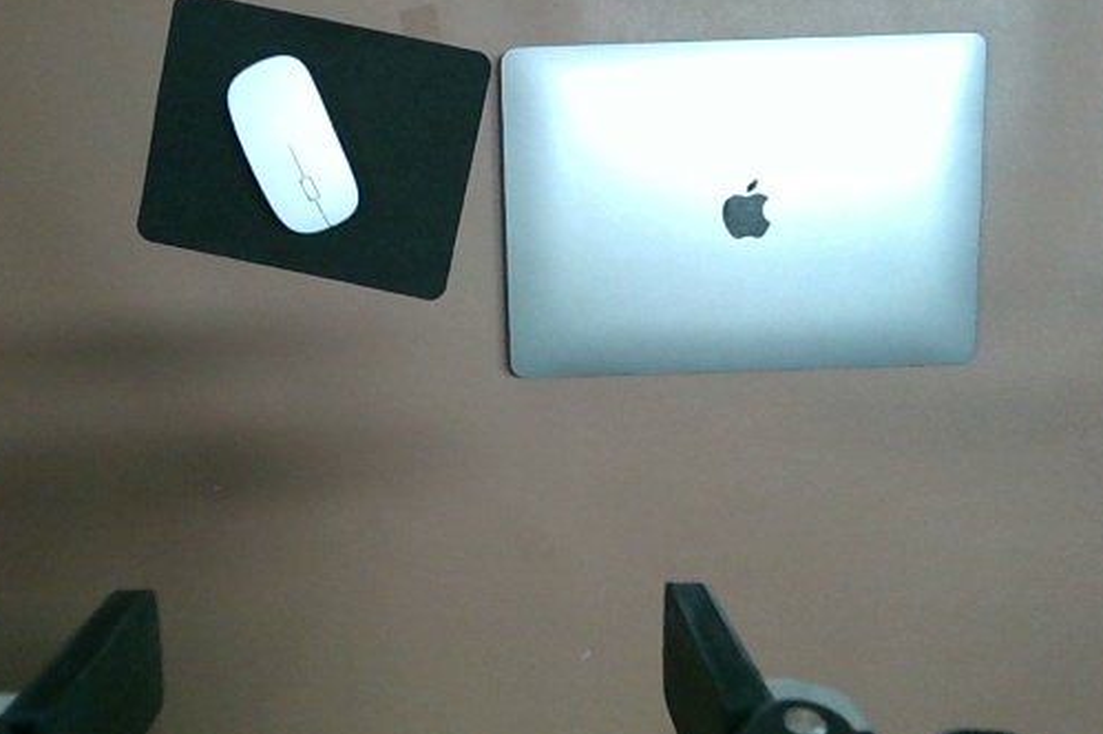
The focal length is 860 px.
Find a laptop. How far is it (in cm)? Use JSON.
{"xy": [732, 204], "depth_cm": 54.3}
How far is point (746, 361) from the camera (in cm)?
55.6
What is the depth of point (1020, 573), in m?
0.574
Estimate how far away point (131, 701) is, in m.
0.137
